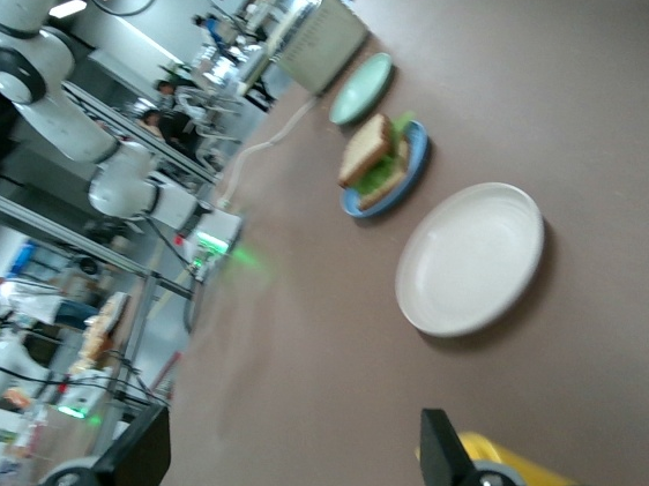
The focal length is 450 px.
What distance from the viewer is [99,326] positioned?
7.135 feet

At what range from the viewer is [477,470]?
10.9 centimetres

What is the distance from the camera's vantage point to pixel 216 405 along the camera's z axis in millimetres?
876

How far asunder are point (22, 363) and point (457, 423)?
6.040 feet

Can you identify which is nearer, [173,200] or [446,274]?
[446,274]

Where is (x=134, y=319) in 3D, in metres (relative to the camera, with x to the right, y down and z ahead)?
(-0.844, 0.339, 1.976)

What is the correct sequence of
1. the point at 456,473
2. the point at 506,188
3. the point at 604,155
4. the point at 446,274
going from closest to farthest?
the point at 456,473
the point at 604,155
the point at 506,188
the point at 446,274

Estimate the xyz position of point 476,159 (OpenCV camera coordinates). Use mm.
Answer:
(216, -118, 637)

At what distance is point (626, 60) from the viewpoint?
0.514m

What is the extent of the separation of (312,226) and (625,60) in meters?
0.599

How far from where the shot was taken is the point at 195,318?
49.18 inches

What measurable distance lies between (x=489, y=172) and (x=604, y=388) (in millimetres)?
325

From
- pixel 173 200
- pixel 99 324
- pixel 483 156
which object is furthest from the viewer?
pixel 99 324

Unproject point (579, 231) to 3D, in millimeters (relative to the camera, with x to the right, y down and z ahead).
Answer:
(258, -12, 447)

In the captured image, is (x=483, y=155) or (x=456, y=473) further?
(x=483, y=155)

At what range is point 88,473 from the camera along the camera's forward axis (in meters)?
0.109

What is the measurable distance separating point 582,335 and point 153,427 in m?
0.383

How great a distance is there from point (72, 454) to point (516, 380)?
169.1cm

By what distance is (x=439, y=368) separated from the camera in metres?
0.498

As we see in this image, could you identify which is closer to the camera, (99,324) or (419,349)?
(419,349)

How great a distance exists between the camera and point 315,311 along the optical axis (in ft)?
2.519

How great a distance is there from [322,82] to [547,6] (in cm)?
75.1

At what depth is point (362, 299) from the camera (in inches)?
26.87
